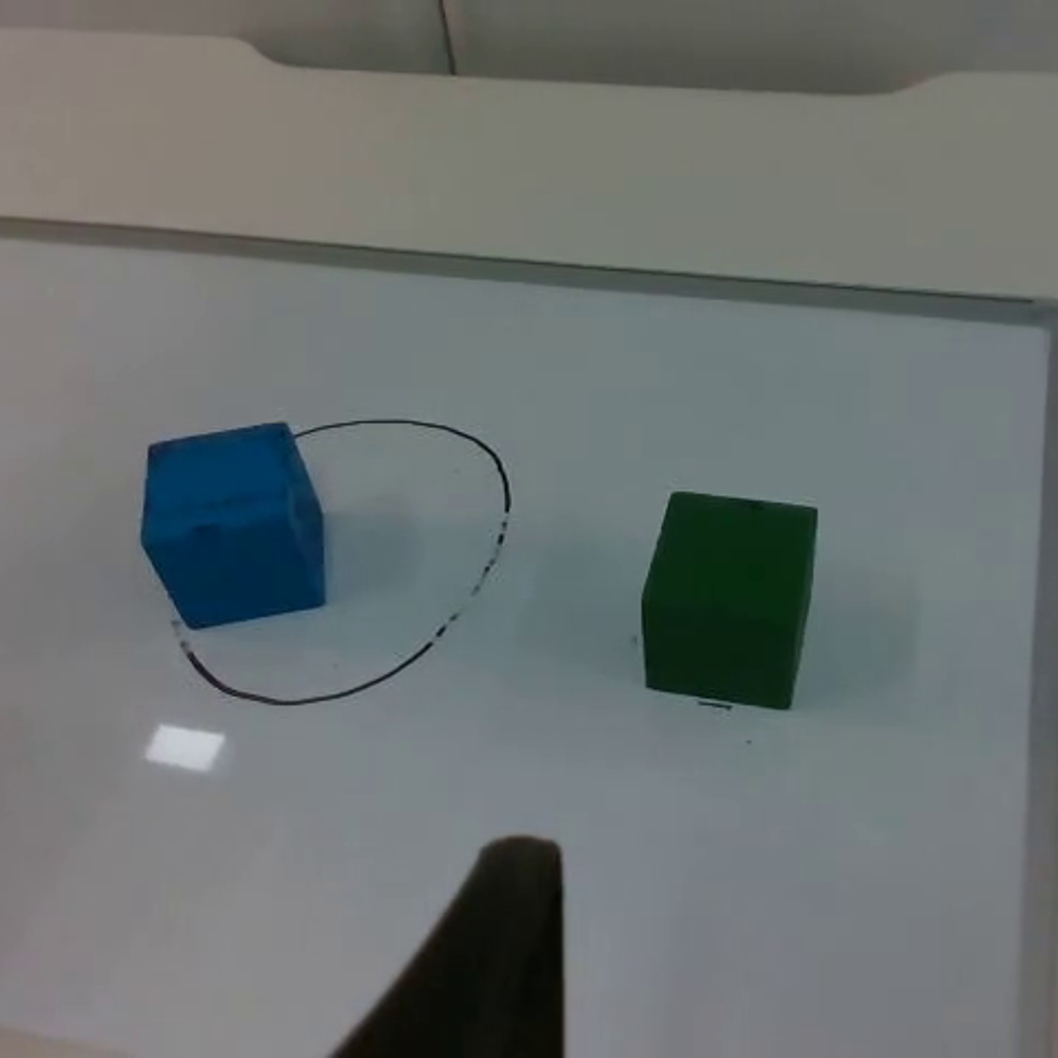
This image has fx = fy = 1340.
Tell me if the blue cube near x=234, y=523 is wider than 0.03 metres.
Yes.

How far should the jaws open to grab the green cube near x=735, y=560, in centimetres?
4.9 centimetres or so.

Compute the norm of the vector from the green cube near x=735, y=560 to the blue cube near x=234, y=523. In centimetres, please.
Somewhere around 16.7 centimetres.

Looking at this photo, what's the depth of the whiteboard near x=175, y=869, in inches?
Roughly 16.6 inches from the viewpoint.

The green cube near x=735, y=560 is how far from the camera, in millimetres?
About 418 millimetres.

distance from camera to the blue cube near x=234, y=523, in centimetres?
That's 44.7 centimetres.

